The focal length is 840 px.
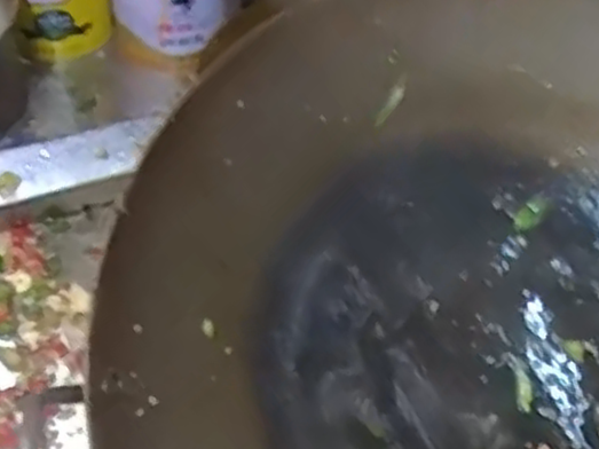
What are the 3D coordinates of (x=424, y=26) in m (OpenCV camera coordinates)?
(0.077, -0.123, 0.529)

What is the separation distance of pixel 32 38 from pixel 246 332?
12.74 inches

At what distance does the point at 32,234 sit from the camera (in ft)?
2.082

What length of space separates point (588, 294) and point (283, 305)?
8.31 inches

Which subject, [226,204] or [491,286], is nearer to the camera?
[226,204]

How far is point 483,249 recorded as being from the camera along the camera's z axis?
22.72 inches

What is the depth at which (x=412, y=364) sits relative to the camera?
0.556 meters

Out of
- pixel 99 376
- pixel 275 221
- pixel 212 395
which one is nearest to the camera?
pixel 99 376

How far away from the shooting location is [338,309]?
53.3cm

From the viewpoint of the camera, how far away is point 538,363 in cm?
57.3

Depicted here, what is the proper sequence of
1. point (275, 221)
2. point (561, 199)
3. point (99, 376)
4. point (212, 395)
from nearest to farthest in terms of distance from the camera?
point (99, 376) → point (212, 395) → point (275, 221) → point (561, 199)

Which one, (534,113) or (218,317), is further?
(534,113)

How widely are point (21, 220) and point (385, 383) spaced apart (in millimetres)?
302

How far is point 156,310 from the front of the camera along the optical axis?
1.436ft

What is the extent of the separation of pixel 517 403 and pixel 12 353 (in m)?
0.343

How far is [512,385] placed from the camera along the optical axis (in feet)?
1.876

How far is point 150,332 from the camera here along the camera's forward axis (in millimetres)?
430

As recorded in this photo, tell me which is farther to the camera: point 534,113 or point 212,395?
point 534,113

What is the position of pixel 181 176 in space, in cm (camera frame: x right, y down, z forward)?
(-6.6, -2.6, 46.4)

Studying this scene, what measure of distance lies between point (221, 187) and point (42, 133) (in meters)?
0.232

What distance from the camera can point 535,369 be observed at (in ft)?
1.880

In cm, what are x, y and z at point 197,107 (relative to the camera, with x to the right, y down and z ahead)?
(-5.6, -6.5, 45.8)

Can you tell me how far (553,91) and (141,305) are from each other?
31.1cm
